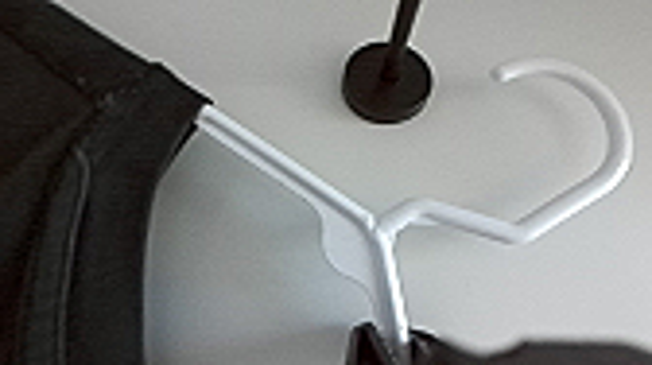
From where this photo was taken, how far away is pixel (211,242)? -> approximately 0.144 meters
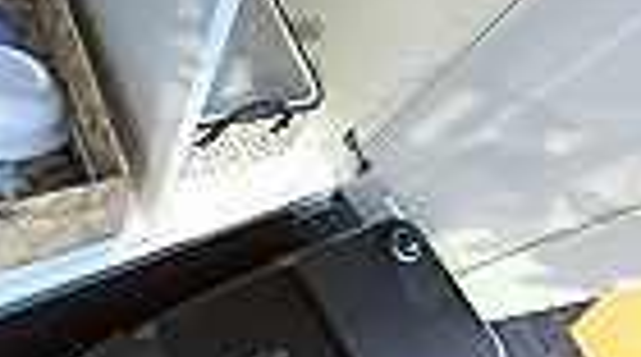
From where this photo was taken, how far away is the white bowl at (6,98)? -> approximately 0.547 meters
